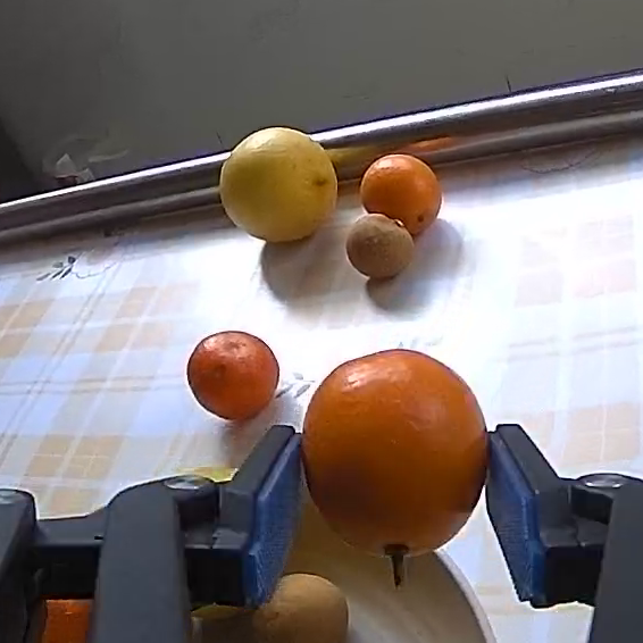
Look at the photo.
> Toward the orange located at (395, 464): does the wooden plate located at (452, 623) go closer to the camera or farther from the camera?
closer
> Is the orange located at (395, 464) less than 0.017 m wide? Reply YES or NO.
NO
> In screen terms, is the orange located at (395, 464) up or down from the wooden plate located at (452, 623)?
up
